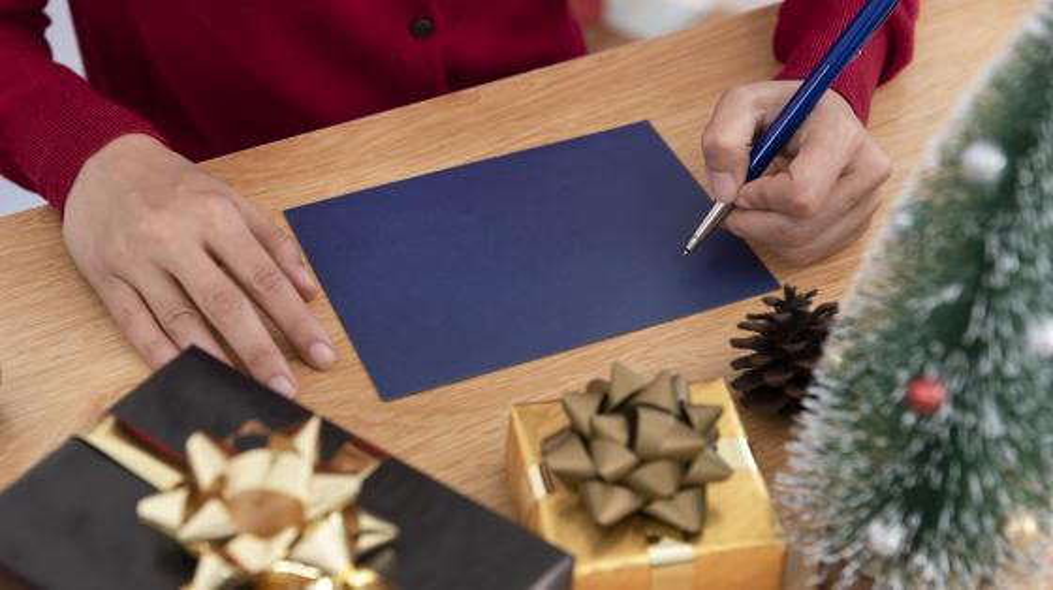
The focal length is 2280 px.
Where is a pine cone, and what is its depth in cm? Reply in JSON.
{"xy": [781, 352], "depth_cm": 92.5}
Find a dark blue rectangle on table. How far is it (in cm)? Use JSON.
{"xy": [519, 258], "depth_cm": 101.1}
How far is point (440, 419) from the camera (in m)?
0.937
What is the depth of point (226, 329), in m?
0.962
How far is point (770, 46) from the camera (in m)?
1.143
